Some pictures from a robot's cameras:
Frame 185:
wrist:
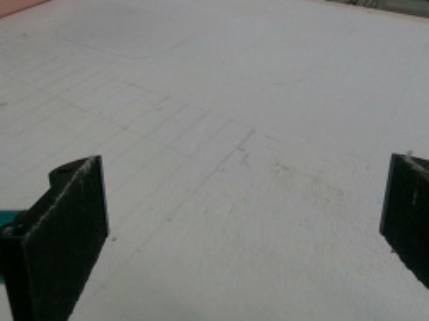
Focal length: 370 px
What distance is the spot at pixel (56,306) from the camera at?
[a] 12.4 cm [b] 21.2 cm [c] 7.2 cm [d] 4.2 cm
[c]
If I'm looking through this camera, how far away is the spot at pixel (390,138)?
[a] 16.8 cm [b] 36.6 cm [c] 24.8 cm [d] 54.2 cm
[c]
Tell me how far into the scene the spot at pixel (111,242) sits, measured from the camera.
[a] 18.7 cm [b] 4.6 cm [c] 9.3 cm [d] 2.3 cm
[a]
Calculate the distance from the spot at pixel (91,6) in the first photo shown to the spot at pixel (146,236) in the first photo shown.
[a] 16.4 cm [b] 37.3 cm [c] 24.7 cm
[b]
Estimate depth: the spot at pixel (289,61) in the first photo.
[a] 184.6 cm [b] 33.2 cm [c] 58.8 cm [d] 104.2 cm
[b]
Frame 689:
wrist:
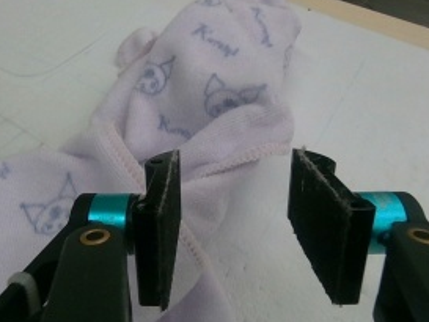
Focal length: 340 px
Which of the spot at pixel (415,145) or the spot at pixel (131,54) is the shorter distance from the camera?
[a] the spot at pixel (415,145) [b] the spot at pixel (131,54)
[a]
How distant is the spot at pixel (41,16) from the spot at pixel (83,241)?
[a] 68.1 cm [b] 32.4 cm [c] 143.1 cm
[b]
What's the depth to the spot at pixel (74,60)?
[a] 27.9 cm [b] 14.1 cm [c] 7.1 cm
[a]
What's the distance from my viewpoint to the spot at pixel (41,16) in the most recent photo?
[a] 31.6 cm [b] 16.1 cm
[a]
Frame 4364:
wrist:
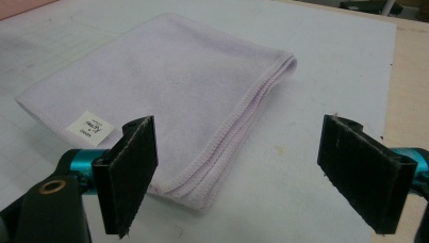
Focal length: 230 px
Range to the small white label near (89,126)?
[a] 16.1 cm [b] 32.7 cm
[a]
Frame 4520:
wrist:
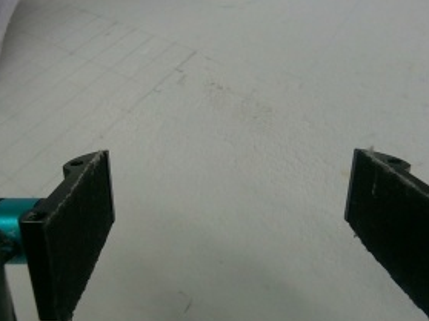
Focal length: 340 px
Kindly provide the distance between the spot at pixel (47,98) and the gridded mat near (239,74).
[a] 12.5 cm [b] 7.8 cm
[a]
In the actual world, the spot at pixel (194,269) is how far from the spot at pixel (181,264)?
0.6 cm.
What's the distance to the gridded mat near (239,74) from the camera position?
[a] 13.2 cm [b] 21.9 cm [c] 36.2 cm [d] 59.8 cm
[b]
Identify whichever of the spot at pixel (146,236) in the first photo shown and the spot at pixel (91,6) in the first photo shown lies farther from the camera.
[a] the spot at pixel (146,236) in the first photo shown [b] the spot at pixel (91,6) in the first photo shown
[b]
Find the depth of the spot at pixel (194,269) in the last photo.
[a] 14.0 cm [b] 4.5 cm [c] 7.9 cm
[a]
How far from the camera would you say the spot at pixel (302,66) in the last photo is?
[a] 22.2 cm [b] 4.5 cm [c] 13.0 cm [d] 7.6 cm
[a]
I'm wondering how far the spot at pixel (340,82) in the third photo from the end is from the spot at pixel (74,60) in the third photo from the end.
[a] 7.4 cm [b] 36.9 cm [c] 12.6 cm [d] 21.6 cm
[d]
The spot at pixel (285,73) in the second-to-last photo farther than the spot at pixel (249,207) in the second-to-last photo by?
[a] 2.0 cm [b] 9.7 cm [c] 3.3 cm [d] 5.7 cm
[d]
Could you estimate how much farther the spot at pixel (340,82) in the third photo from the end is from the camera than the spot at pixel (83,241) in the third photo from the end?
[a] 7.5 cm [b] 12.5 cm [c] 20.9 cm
[c]
